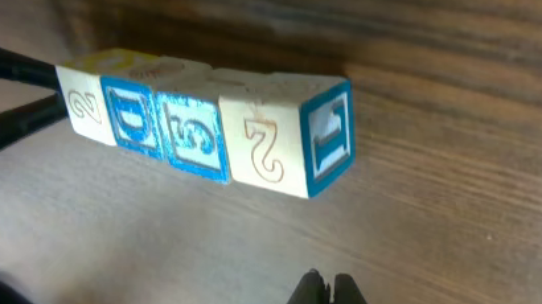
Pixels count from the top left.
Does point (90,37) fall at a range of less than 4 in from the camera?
no
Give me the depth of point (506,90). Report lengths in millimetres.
108 mm
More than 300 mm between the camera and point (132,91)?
no
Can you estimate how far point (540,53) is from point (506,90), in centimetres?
1.3 cm
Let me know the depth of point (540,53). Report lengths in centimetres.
10.0 cm
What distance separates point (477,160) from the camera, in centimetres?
12.1 cm
